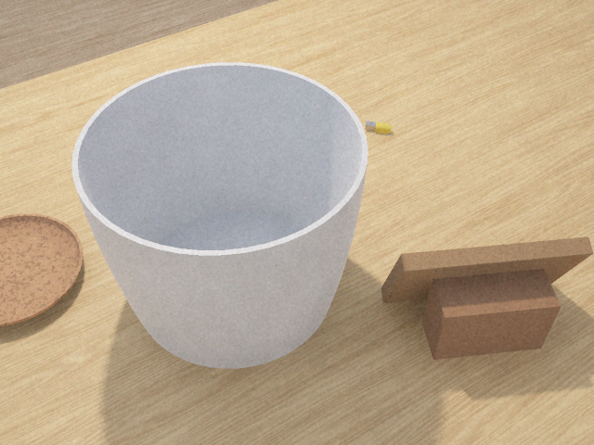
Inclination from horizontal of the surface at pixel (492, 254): 22 deg
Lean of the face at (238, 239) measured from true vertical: 90 deg
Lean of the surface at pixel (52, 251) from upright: 90 deg
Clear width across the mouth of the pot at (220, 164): 21.6 cm
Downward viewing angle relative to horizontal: 47 deg
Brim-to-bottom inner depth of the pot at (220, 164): 16.5 cm
